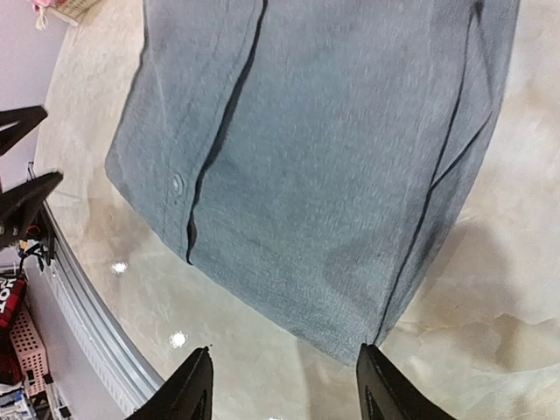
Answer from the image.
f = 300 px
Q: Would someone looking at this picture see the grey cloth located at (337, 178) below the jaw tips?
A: no
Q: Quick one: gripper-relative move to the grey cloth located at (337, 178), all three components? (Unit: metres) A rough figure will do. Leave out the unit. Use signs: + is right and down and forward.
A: +0.02, -0.05, +0.06
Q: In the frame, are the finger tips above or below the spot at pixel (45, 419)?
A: above
